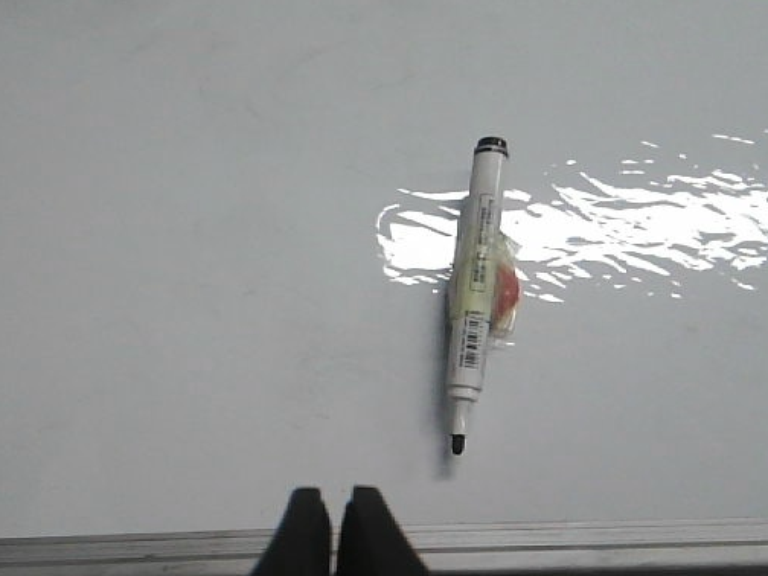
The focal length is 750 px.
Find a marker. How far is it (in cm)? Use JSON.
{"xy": [474, 297], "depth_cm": 30.4}
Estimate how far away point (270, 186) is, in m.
0.354
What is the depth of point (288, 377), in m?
0.318
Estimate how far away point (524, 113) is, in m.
0.367
